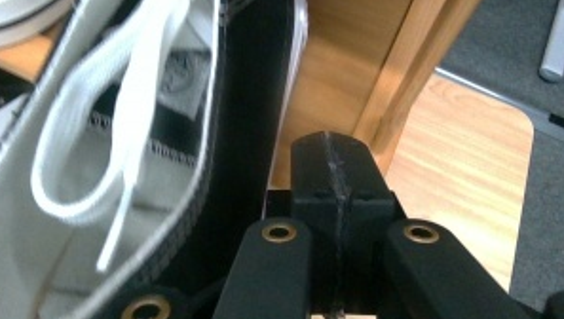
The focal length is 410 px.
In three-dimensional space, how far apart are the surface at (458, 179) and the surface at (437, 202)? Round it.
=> Around 4 cm.
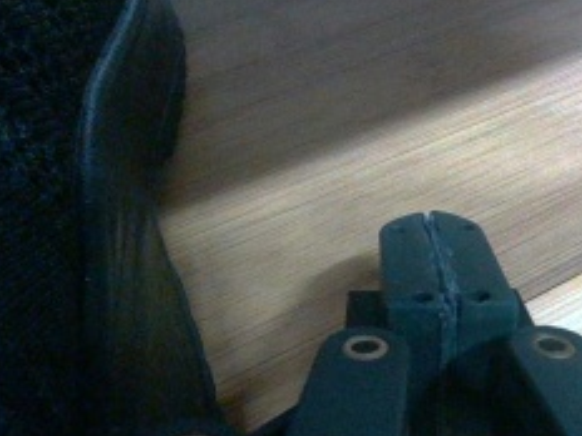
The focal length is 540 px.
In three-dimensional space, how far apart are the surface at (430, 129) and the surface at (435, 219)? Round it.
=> Around 5 cm.
